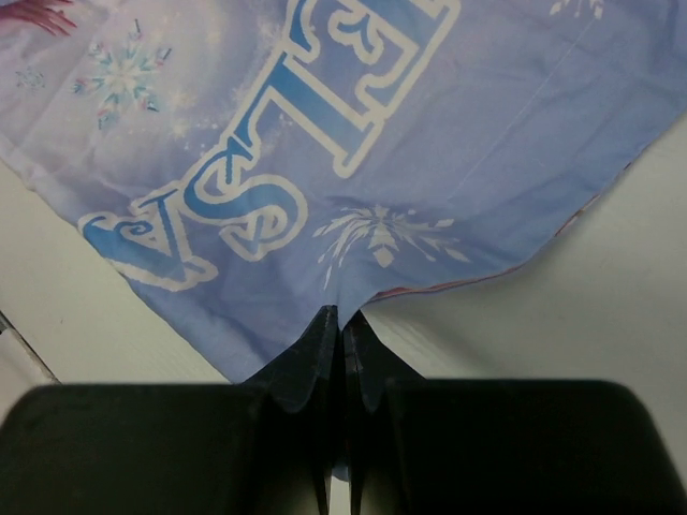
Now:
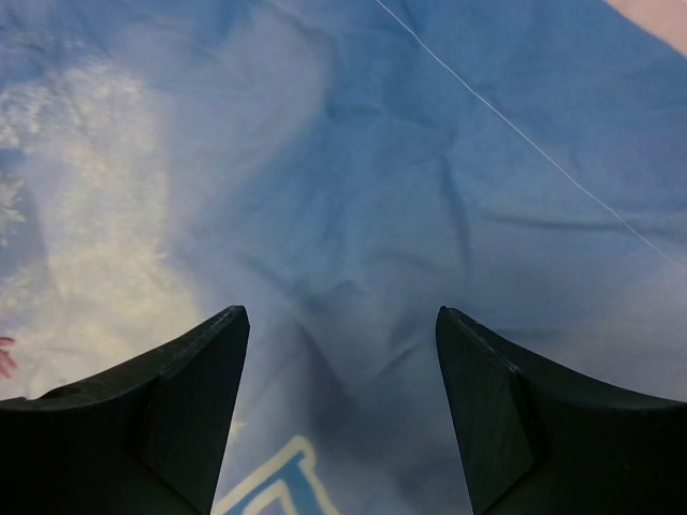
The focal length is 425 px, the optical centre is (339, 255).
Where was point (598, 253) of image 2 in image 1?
out of view
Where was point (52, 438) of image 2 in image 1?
on the gripper
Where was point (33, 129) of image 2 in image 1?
out of view
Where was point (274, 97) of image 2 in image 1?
out of view
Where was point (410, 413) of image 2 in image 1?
out of view
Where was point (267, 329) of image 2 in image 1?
out of view
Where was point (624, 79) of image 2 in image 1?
out of view
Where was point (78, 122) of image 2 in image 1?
out of view
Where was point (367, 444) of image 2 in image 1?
out of view
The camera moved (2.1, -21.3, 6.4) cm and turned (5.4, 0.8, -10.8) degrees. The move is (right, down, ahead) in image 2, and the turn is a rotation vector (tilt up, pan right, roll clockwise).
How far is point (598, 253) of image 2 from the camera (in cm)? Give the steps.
In image 1: out of view, so can't triangulate
Estimated depth ≈ 13.6 cm
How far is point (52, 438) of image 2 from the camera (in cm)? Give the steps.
In image 1: it moves with the camera, so can't triangulate
Estimated depth ≈ 5.2 cm
